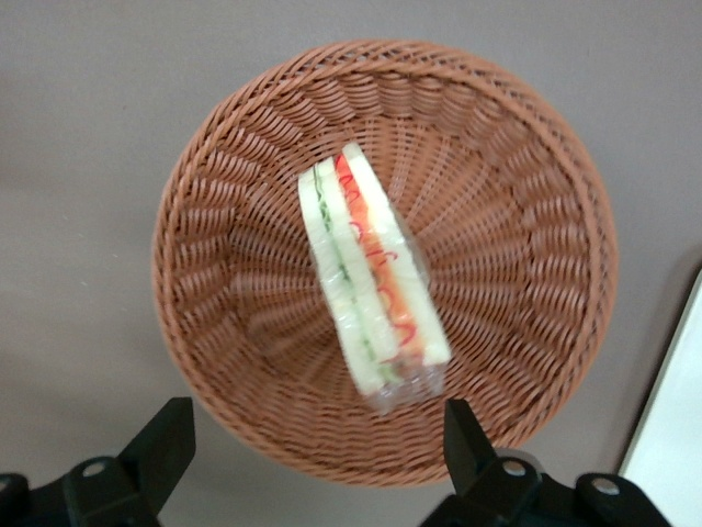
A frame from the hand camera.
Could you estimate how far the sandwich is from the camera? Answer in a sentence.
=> In this image, the depth of the sandwich is roughly 8.4 inches.
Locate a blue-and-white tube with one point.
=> I don't see any blue-and-white tube in this image.
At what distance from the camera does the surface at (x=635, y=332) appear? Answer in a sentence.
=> As far as I can tell, the surface at (x=635, y=332) is 12.8 inches from the camera.
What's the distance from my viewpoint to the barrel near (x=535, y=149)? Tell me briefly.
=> No barrel in view, so I can't say.
